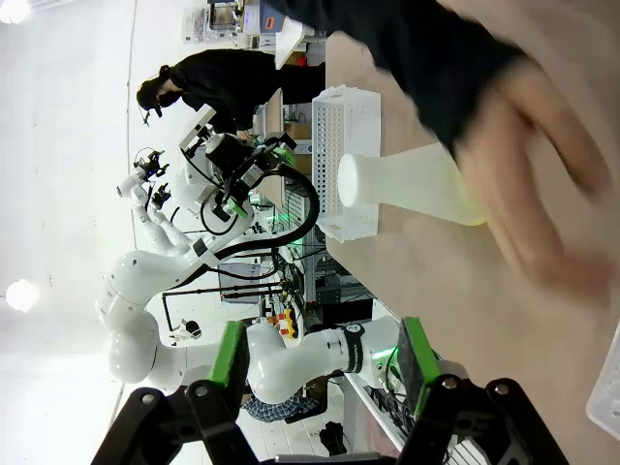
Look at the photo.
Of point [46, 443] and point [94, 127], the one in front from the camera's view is point [46, 443].
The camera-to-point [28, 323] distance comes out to 390 cm.
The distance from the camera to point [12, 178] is 348 cm.
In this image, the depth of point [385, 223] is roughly 63 cm.
